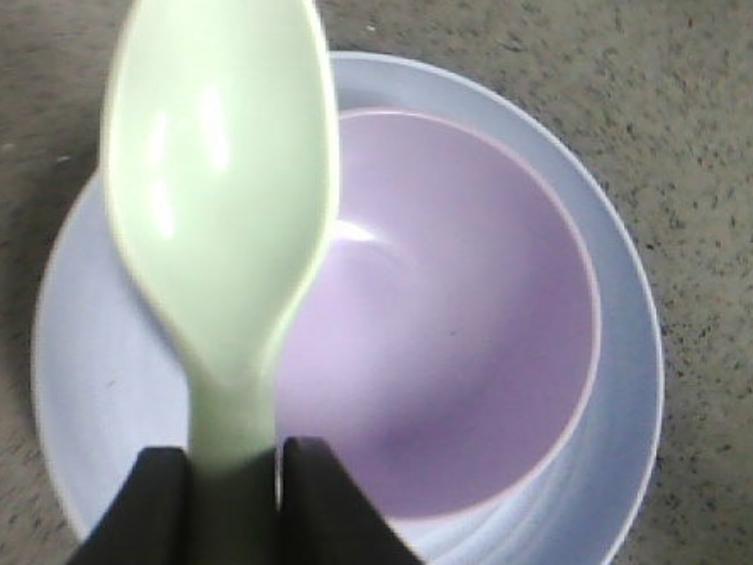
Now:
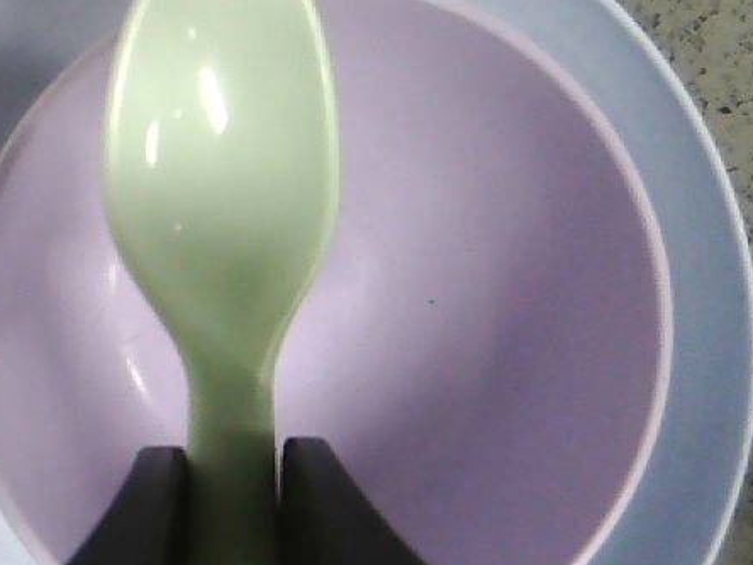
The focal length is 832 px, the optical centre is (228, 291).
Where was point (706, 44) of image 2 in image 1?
[638, 204]
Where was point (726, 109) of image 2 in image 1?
[651, 246]
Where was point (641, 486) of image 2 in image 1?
[586, 477]
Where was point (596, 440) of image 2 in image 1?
[554, 402]
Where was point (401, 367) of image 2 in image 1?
[429, 376]
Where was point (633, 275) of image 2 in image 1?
[580, 304]
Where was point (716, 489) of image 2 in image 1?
[635, 477]
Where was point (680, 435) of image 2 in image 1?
[613, 443]
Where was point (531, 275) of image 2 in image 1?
[519, 312]
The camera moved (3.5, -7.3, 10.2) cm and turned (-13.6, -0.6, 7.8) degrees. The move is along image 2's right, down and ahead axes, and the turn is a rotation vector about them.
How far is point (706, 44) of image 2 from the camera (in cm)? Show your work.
Same point in image 1: (638, 204)
Lens distortion: small
Corrected for the turn = (638, 204) rotated by (13.6, 0.6, -7.8) degrees = (645, -66)
Disparity in y = -66 - 44 = -110 px
Pixels from centre = -66 - 291 = -357 px
Depth = (focal length * move down - pixels from centre * move ahead) / disparity = (832 * (-7.3) - (-357) * 10.2) / (-110) = (-6073.6 - (-3641.4)) / (-110) = -2432.2 / (-110) = 22.1 cm
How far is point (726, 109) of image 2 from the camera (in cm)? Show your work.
Same point in image 1: (651, 246)
Lens distortion: small
Corrected for the turn = (651, 246) rotated by (13.6, 0.6, -7.8) degrees = (660, -21)
Disparity in y = -21 - 109 = -130 px
Pixels from centre = -21 - 291 = -312 px
Depth = (focal length * move down - pixels from centre * move ahead) / disparity = (832 * (-7.3) - (-312) * 10.2) / (-130) = (-6073.6 - (-3182.4)) / (-130) = -2891.2 / (-130) = 22.2 cm
